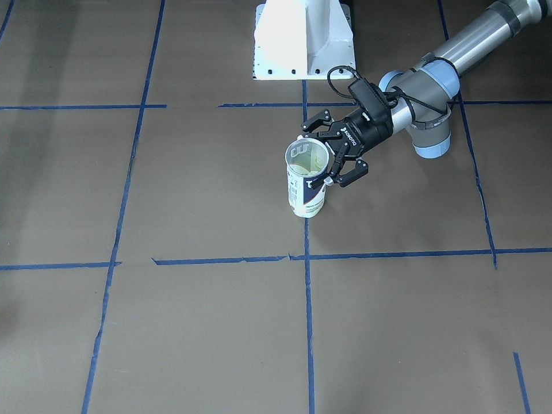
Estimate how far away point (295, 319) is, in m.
0.781
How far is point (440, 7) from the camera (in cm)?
115.5
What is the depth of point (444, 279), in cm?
82.9
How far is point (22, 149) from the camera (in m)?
0.907
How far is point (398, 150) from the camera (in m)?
0.958
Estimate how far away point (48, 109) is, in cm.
95.8
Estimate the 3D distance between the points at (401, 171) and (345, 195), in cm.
14.9
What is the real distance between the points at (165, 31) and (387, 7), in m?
0.617
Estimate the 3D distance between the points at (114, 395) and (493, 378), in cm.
69.1
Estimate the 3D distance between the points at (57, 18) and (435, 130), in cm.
105.1
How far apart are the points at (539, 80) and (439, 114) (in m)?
0.513
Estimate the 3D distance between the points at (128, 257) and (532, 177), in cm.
90.9
